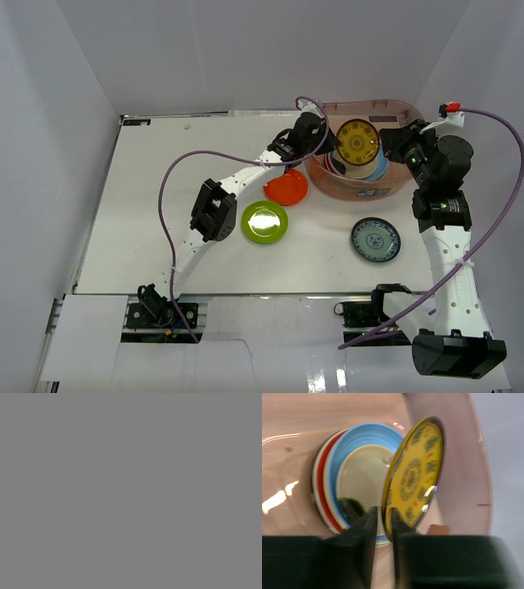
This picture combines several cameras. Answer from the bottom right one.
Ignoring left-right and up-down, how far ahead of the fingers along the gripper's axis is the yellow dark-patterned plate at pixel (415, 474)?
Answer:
Approx. 66 mm
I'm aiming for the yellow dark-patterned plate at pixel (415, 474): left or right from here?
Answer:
Right
